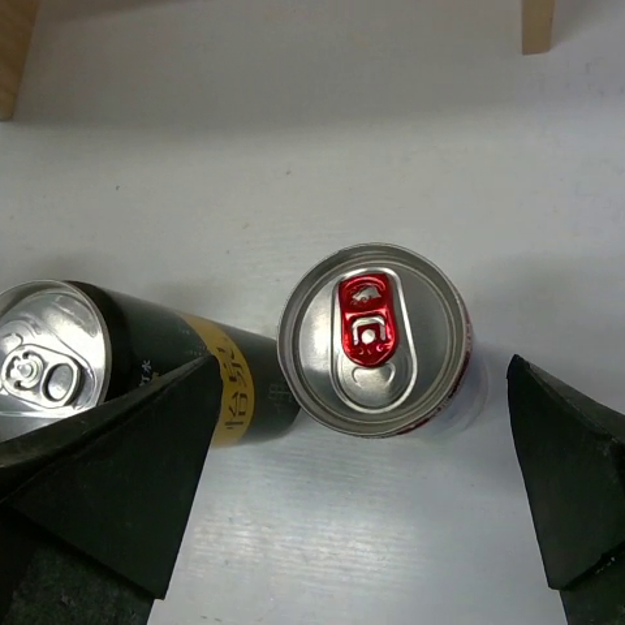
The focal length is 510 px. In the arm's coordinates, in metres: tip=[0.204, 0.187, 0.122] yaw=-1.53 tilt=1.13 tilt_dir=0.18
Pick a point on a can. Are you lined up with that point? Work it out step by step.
Can: pixel (379, 361)
Spot straight below the gripper: (361, 373)
Error right in the image: about 0.010 m
Error up in the image: about 0.001 m
Image right, in the arm's axes = (cos(yaw), sin(yaw)) = (cos(-1.53), sin(-1.53)) = (0.041, -0.999)
Image up, in the arm's axes = (-sin(yaw), cos(yaw)) = (0.999, 0.041)
Move = error right * image right + error up * image up = 0.010 * (0.041, -0.999) + 0.001 * (0.999, 0.041) = (0.001, -0.010) m
New position = tip + move = (0.204, 0.187) + (0.001, -0.010) = (0.205, 0.177) m
Distance to move = sqrt(0.001^2 + (-0.010)^2) = 0.010 m
Lined up (within 0.02 m)? 0.010 < 0.02, so yes
